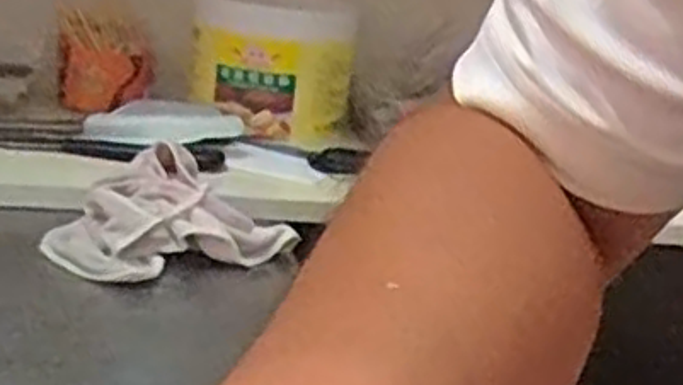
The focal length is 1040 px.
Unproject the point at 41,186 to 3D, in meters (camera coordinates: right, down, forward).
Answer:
(-0.209, -0.004, 0.726)

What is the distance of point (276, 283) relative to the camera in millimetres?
684

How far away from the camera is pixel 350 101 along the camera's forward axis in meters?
0.951

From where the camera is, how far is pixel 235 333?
674 mm

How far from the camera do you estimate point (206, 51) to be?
36.92 inches

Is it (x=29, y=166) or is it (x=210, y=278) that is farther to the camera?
(x=29, y=166)

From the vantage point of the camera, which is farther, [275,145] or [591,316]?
[275,145]

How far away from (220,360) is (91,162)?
0.641 ft

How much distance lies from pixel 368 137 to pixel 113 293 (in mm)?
407

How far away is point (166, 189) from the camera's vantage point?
676 mm

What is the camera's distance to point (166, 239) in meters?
0.636

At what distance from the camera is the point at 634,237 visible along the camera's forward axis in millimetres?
339

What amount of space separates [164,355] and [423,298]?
44.3cm

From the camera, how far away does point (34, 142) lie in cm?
79.8

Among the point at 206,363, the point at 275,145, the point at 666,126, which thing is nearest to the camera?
the point at 666,126

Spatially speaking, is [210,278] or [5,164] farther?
[5,164]

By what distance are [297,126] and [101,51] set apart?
18.7 cm

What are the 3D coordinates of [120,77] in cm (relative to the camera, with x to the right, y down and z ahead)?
(-20.3, -10.5, 95.6)

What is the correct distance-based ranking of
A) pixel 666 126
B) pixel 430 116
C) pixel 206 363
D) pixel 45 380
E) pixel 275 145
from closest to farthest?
pixel 666 126
pixel 430 116
pixel 45 380
pixel 206 363
pixel 275 145

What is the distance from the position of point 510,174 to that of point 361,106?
68.7cm

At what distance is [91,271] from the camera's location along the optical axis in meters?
0.616

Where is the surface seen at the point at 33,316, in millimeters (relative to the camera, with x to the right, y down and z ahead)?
(-172, 69, 581)

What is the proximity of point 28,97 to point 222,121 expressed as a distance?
0.189m
